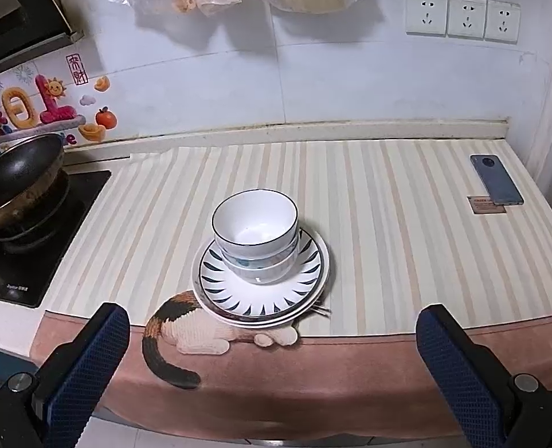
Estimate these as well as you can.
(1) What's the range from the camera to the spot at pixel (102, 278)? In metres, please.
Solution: approx. 0.567 meters
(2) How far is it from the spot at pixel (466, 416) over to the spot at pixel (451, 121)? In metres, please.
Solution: approx. 0.773 meters
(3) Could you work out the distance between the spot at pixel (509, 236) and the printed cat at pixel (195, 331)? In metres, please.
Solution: approx. 0.536 meters
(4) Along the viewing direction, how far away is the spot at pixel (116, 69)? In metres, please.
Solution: approx. 0.678 meters
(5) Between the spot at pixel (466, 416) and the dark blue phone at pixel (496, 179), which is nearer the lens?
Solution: the spot at pixel (466, 416)
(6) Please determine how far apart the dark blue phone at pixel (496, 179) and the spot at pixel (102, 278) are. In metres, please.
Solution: approx. 0.770 meters
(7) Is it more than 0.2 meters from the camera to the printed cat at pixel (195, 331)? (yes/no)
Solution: yes
